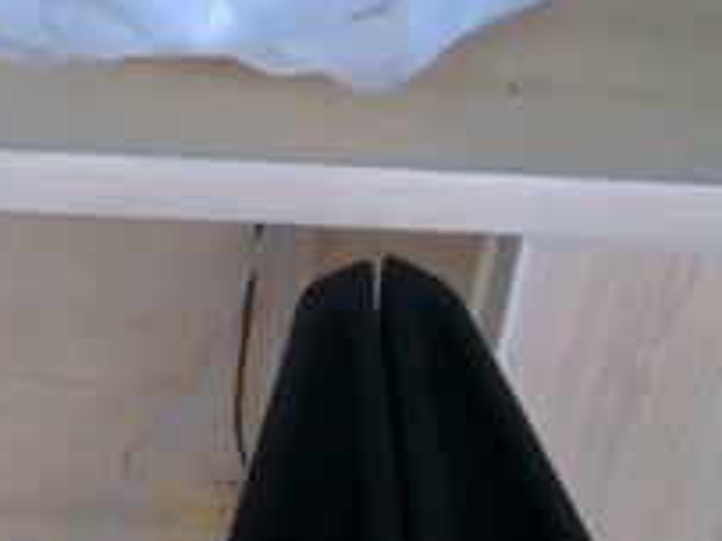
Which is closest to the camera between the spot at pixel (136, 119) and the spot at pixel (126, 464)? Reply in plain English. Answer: The spot at pixel (136, 119) is nearer.
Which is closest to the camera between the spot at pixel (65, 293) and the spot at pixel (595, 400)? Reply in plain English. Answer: The spot at pixel (595, 400) is nearer.
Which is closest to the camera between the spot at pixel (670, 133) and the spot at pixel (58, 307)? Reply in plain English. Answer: The spot at pixel (670, 133) is nearer.
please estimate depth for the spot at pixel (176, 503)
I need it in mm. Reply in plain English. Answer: I'd say 993 mm.
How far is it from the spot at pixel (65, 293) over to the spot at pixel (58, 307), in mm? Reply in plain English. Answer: I get 14 mm.
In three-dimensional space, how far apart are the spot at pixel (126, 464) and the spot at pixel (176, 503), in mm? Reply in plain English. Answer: approx 61 mm
